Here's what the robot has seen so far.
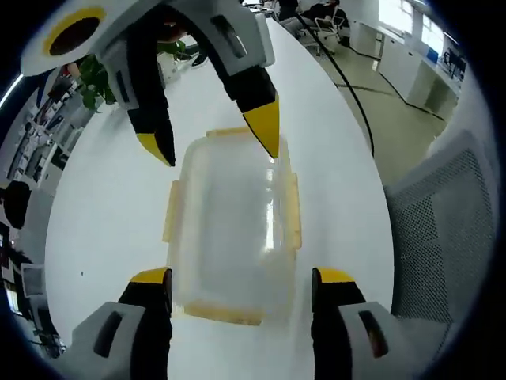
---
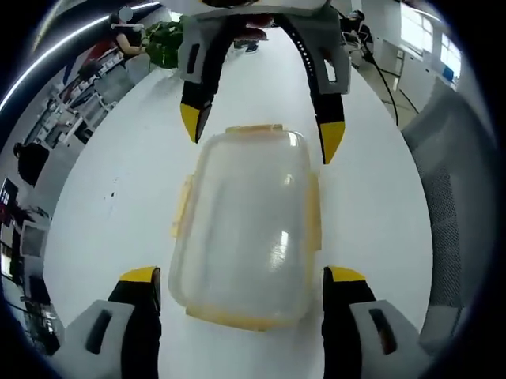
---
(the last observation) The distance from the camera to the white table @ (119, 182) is two hundred ninety-six millimetres.
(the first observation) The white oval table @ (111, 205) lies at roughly two hundred sixty-six millimetres from the camera.
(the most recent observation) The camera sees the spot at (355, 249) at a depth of one hundred fifty millimetres.
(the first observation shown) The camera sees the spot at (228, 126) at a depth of two hundred sixty-nine millimetres.
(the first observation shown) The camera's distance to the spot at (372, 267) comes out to one hundred forty-three millimetres.
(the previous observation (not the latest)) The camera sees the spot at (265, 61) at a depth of sixty-two millimetres.
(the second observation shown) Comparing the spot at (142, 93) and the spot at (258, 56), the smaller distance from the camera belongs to the spot at (258, 56).
